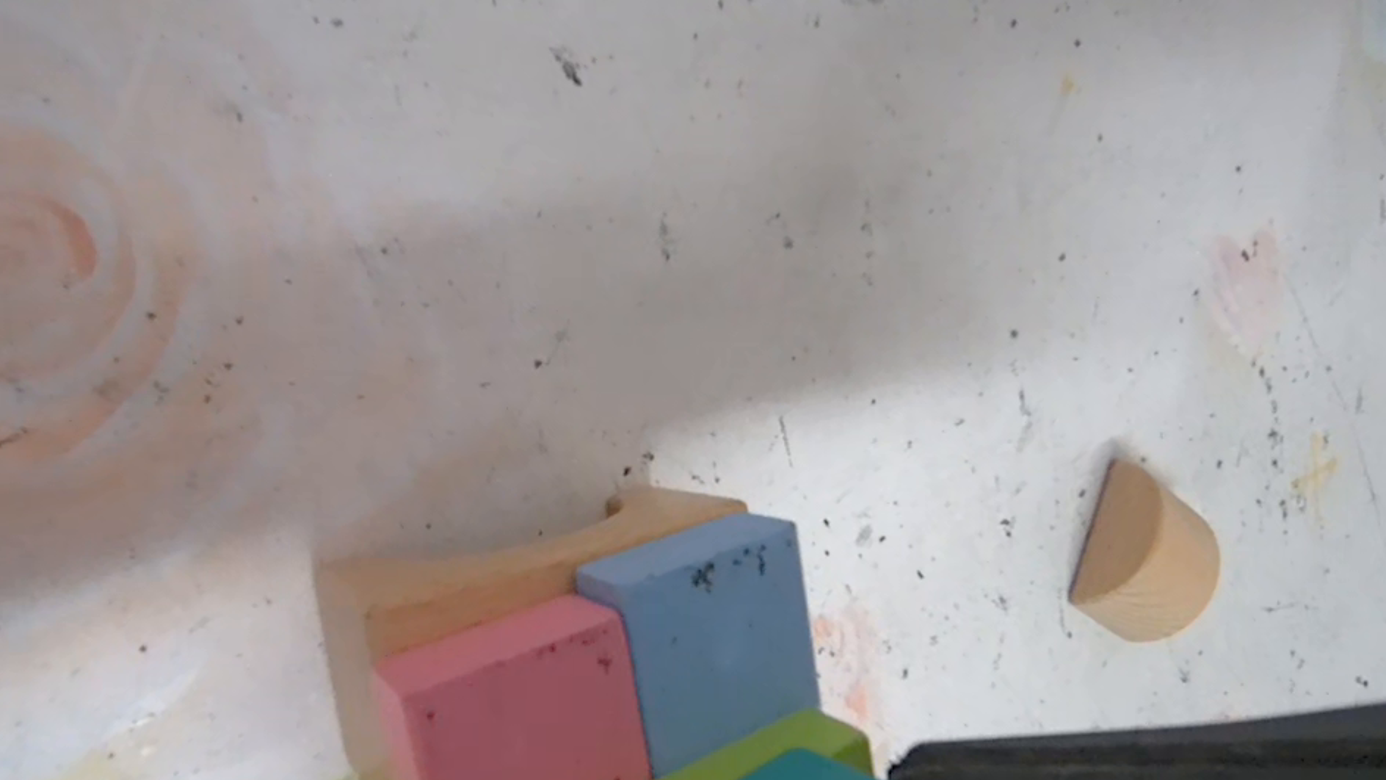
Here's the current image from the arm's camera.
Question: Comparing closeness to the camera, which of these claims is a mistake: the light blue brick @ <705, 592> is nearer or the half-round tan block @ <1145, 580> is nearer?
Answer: the half-round tan block is nearer

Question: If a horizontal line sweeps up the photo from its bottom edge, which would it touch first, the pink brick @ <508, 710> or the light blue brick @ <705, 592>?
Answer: the pink brick

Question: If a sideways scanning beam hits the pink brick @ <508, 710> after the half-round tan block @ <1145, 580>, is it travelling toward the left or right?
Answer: left

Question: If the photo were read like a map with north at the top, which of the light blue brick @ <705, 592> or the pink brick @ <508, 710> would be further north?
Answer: the light blue brick

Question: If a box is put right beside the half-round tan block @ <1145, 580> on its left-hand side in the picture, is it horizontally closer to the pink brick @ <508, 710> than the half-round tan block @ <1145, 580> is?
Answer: yes

